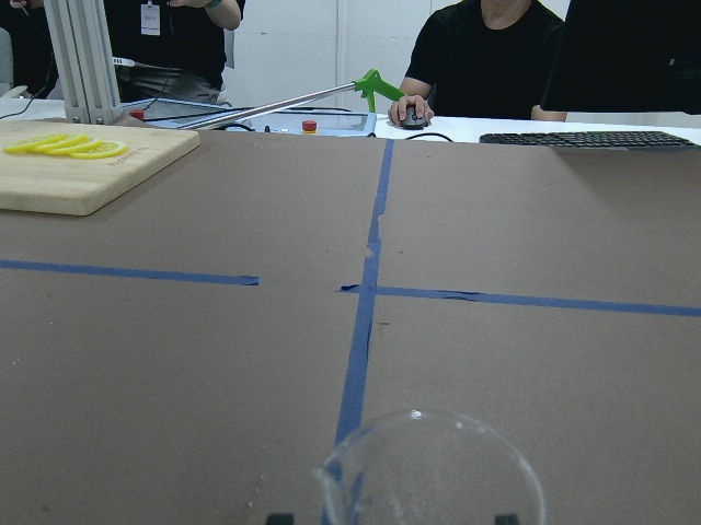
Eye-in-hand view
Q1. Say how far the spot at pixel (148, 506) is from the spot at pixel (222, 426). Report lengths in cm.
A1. about 4.5 cm

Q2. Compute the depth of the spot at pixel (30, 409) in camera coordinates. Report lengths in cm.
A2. about 22.8 cm

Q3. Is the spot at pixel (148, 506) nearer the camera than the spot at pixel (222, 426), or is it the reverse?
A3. the spot at pixel (148, 506)

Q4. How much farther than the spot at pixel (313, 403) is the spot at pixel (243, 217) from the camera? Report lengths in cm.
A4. about 19.5 cm

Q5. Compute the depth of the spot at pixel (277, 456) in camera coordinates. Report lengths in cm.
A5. about 20.9 cm

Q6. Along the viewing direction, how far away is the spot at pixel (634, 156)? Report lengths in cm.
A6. about 64.1 cm

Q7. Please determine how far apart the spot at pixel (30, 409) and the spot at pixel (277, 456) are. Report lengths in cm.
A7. about 11.7 cm

